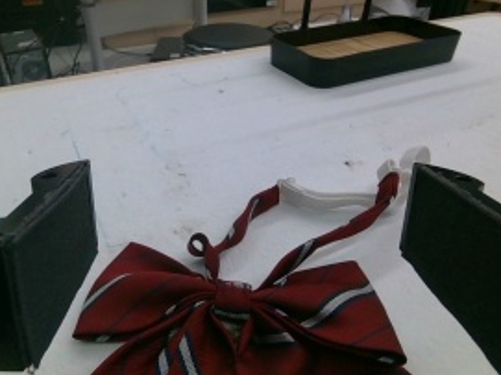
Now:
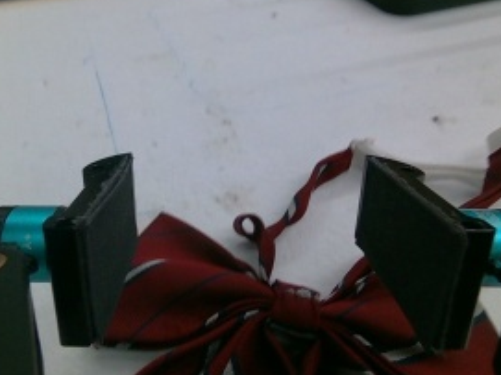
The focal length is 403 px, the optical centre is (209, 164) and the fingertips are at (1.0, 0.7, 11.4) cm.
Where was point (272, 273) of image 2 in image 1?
[217, 277]
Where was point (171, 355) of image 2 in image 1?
[138, 340]
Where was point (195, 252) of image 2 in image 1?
[157, 265]
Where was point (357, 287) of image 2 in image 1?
[281, 281]
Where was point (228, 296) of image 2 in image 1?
[182, 292]
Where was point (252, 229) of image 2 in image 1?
[201, 247]
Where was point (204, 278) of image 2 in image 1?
[164, 281]
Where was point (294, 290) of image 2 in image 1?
[231, 284]
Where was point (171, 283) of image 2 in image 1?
[138, 287]
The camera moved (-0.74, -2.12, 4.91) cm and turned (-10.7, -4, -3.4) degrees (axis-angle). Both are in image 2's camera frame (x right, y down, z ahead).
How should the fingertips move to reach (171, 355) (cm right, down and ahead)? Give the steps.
In image 1: (138, 340)
Lens distortion: small
Without the rotation = (138, 340) rotated by (10.7, 4, 3.4) degrees = (163, 252)
Shift in y = 252 - 355 = -103 px
Pixels from centre = 252 - 164 = 88 px
Depth = (focal length × move down - pixels from centre × move ahead) / shift = (403 × (-2.12) - 88 × 4.91) / (-103) = (-854.36 - 432.08) / (-103) = -1286.44 / (-103) = 12.5 cm
Right of the camera = (x - centre x) × depth / focal length = (171 - 209) × 12.5 / 403 = -1.2 cm
Down from the camera = (y - centre y) × depth / focal length = (355 - 164) × 12.5 / 403 = 5.9 cm
From the fingertips = (right, down, depth) - fingertips = (-1.2, 5.9, 12.5) - (1.0, 0.7, 11.4) = (-2.2, 5.2, 1.1) cm
Would the fingertips close on that exact spot? no
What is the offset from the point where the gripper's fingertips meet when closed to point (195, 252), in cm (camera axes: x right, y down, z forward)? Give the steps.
In image 1: (157, 265)
Lens distortion: small
Without the rotation = (157, 265) rotated by (10.7, 4, 3.4) degrees = (183, 185)
Shift in y = 185 - 252 = -67 px
Pixels from centre = 185 - 164 = 21 px
Depth = (focal length × move down - pixels from centre × move ahead) / shift = (403 × (-2.12) - 21 × 4.91) / (-67) = (-854.36 - 103.11) / (-67) = -957.47 / (-67) = 14.3 cm
Right of the camera = (x - centre x) × depth / focal length = (195 - 209) × 14.3 / 403 = -0.5 cm
Down from the camera = (y - centre y) × depth / focal length = (252 - 164) × 14.3 / 403 = 3.1 cm
From the fingertips = (right, down, depth) - fingertips = (-0.5, 3.1, 14.3) - (1.0, 0.7, 11.4) = (-1.5, 2.4, 2.9) cm
Would the fingertips close on that exact spot? no
